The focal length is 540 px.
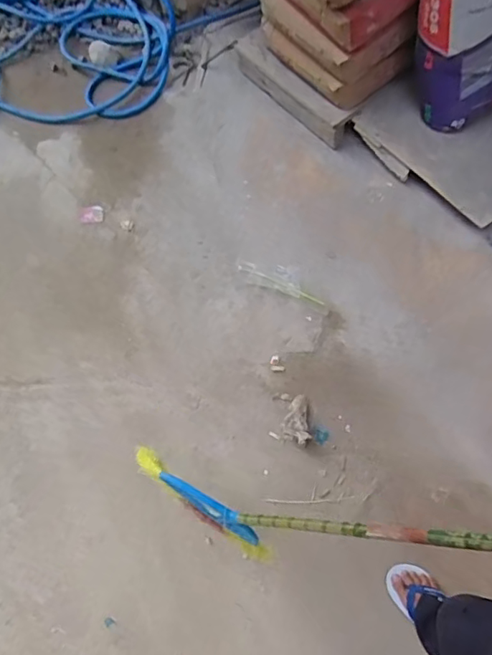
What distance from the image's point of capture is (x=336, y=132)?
61.95 inches

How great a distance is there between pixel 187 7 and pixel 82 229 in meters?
0.878

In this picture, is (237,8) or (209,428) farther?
(237,8)

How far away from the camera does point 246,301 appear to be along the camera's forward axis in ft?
4.984

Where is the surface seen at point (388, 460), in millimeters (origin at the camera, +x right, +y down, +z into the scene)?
(357, 334, 1291)

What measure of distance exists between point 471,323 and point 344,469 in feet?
1.646

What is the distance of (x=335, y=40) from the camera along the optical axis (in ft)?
4.541

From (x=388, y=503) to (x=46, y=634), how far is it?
0.858m

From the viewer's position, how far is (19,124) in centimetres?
192.1

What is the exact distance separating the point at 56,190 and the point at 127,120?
13.00 inches

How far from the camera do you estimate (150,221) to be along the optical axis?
5.566ft

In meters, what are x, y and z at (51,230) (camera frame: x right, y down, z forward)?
(-0.593, -0.292, 1.749)

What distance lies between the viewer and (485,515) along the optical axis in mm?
1184

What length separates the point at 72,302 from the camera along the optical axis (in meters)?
1.632

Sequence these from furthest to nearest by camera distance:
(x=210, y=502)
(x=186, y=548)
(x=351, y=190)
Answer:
(x=351, y=190) → (x=186, y=548) → (x=210, y=502)

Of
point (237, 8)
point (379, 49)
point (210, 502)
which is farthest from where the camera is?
point (237, 8)

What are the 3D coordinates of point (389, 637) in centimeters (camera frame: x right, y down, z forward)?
(32.1, 69.4, 112.9)

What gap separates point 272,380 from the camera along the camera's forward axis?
4.688 feet

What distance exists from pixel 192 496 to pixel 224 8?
162.5 centimetres

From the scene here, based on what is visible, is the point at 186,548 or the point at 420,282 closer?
the point at 186,548

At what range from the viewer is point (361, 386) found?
1375 millimetres

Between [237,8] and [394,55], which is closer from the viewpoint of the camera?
[394,55]

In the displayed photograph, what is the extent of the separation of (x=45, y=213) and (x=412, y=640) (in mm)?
1579
